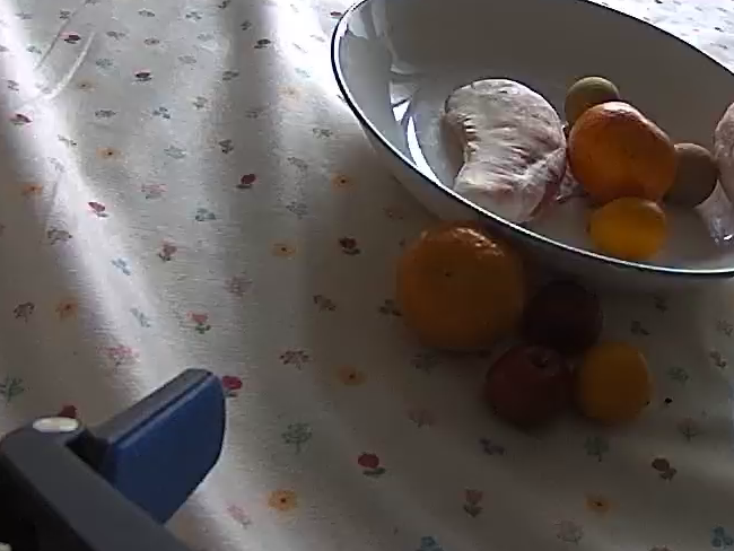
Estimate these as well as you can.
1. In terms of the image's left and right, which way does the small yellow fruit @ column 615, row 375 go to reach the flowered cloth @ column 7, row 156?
left
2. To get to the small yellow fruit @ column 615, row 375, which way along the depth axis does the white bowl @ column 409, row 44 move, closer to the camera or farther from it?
closer
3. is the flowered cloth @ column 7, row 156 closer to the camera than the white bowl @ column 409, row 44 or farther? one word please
closer
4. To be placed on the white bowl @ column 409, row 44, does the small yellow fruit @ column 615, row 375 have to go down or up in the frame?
up
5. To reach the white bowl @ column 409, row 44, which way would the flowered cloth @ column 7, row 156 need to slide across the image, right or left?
right
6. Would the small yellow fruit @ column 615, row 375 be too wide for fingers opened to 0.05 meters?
No.
